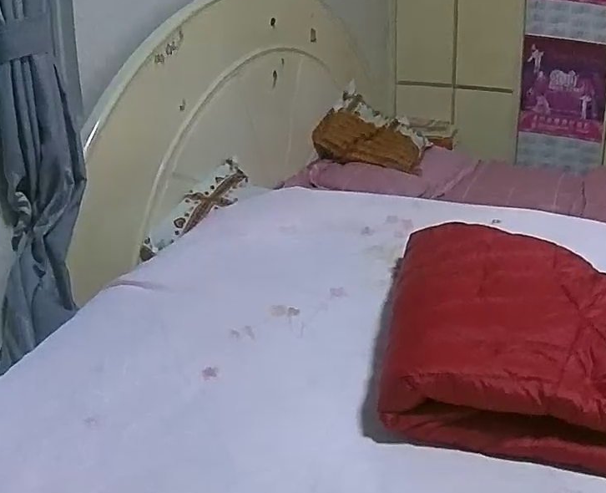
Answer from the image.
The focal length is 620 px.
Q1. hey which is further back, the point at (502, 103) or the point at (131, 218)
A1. The point at (502, 103) is deeper.

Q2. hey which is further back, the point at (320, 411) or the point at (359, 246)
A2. The point at (359, 246) is deeper.

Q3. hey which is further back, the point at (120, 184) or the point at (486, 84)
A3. The point at (486, 84) is deeper.

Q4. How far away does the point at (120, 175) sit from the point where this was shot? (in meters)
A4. Maybe 1.27 metres.

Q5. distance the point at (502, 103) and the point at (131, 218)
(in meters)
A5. They're about 1.97 metres apart.

